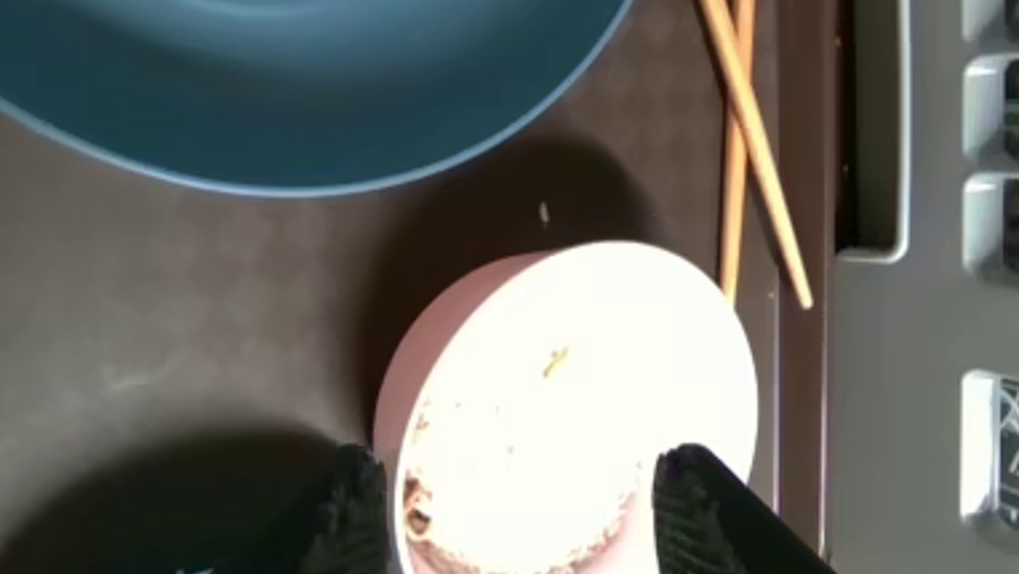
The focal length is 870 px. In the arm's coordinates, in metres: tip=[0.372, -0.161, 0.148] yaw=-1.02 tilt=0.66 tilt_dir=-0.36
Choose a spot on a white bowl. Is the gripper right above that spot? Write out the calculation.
White bowl: pixel (609, 300)
Spot straight below the gripper: (203, 274)
Error right in the image ≈ 0.115 m
Error up in the image ≈ -0.014 m
Image right, in the arm's axes = (cos(yaw), sin(yaw)) = (cos(-1.02), sin(-1.02)) = (0.523, -0.852)
Image up, in the arm's axes = (-sin(yaw), cos(yaw)) = (0.852, 0.523)
Move = error right × image right + error up × image up = 0.115 × (0.523, -0.852) + (-0.014) × (0.852, 0.523) = (0.048, -0.105) m
New position = tip + move = (0.372, -0.161) + (0.048, -0.105) = (0.420, -0.266) m
Length of the move = √(0.048² + (-0.105)²) = 0.115 m
Lined up (within 0.02 m)? 0.115 ≥ 0.02, so no
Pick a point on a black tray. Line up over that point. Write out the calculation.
Black tray: pixel (113, 332)
Spot straight below the gripper: (203, 274)
Error right in the image ≈ -0.022 m
Error up in the image ≈ -0.012 m
Image right, in the arm's axes = (cos(yaw), sin(yaw)) = (cos(-1.02), sin(-1.02)) = (0.523, -0.852)
Image up, in the arm's axes = (-sin(yaw), cos(yaw)) = (0.852, 0.523)
Move = error right × image right + error up × image up = -0.022 × (0.523, -0.852) + (-0.012) × (0.852, 0.523) = (-0.022, 0.012) m
New position = tip + move = (0.372, -0.161) + (-0.022, 0.012) = (0.350, -0.149) m
Length of the move = √((-0.022)² + 0.012²) = 0.025 m
Lined up before moving (within 0.02 m)? 0.025 ≥ 0.02, so no
